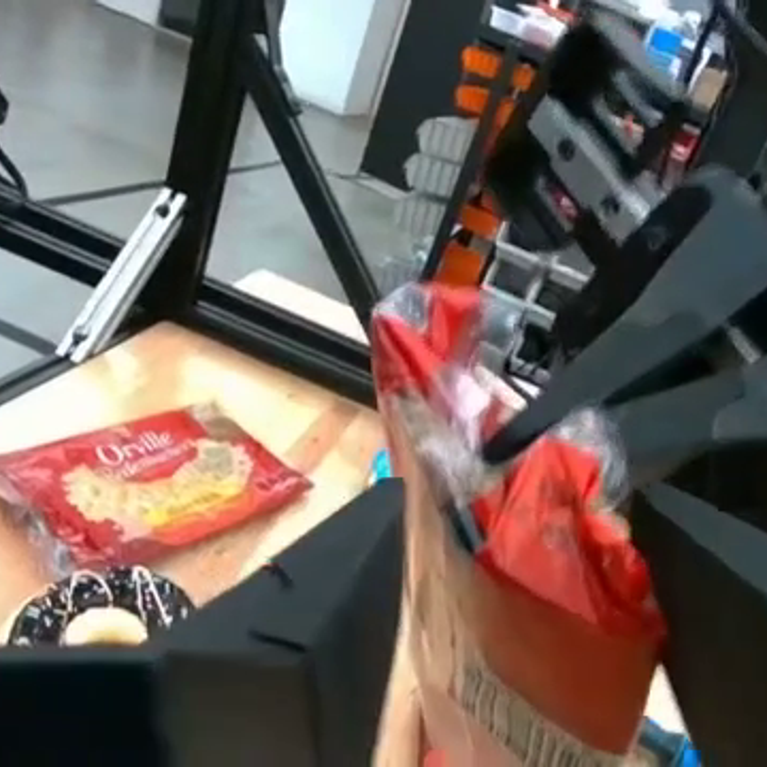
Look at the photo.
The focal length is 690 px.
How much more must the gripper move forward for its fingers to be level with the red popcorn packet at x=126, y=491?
Moving straight along its axis, the tool tip reaches the level of the red popcorn packet at x=126, y=491 after 23.0 centimeters.
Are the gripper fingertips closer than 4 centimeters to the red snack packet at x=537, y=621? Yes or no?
yes
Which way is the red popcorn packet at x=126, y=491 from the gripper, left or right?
To line up with the red popcorn packet at x=126, y=491, the gripper must shift left.
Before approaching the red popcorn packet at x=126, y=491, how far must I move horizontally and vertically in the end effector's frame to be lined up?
The in-plane displacement from the gripper axis to the red popcorn packet at x=126, y=491 amounts to 18.5 centimeters left and 12.7 centimeters down.
